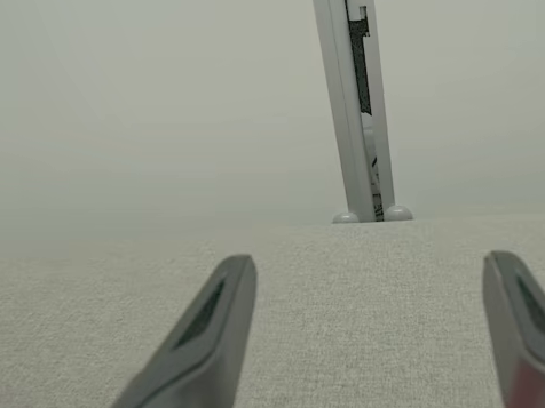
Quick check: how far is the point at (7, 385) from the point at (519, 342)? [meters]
0.332 meters.
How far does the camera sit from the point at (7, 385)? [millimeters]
342 millimeters.
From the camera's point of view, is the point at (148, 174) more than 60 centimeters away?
Yes.
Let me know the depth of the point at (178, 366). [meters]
0.081 meters.
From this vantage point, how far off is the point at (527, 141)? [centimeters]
67.3 centimeters.
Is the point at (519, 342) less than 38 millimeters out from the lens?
No.
